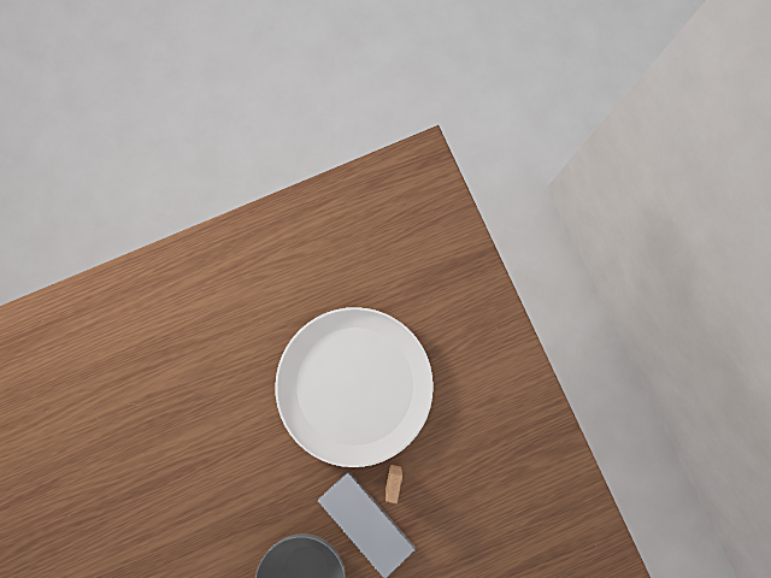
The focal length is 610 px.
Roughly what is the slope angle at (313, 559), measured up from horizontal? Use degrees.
0
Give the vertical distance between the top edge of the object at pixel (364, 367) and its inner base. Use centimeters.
1.6
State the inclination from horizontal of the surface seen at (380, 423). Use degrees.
0
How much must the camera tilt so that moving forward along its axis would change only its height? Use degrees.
8
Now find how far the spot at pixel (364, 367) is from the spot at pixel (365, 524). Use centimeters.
14.7
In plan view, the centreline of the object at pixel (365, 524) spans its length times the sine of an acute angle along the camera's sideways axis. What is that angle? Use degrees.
43
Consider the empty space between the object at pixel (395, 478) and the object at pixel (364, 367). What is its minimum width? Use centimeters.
0.8
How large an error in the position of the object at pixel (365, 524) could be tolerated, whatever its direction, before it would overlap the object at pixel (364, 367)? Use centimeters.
0.8
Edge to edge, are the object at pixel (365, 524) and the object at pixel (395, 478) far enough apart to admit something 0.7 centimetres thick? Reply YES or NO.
YES
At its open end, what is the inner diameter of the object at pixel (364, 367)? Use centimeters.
14.9
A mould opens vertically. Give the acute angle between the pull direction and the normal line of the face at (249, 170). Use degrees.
0
